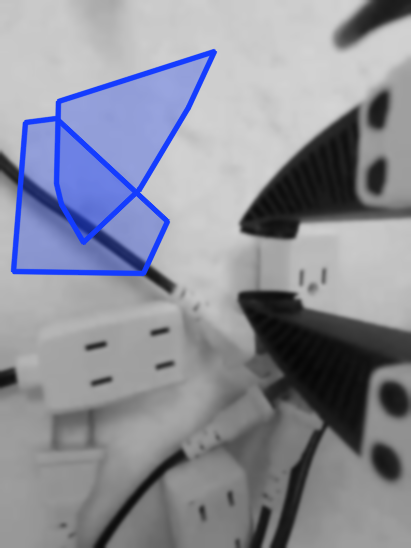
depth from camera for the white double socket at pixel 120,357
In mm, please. About 123 mm.
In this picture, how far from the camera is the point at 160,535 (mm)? About 149 mm.
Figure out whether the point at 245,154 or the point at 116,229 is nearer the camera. The point at 116,229.
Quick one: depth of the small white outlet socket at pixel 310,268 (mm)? About 154 mm.
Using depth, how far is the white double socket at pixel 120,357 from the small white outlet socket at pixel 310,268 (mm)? About 81 mm.
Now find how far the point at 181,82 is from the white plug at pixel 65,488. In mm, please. About 154 mm.
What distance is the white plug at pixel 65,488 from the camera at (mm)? About 130 mm.
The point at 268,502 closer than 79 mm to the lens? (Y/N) N.
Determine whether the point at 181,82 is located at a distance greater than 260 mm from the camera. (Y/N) N.
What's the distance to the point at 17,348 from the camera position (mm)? About 130 mm.
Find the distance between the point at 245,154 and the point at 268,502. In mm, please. About 139 mm.
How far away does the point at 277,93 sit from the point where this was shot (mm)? About 171 mm.
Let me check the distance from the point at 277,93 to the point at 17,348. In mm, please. About 147 mm.
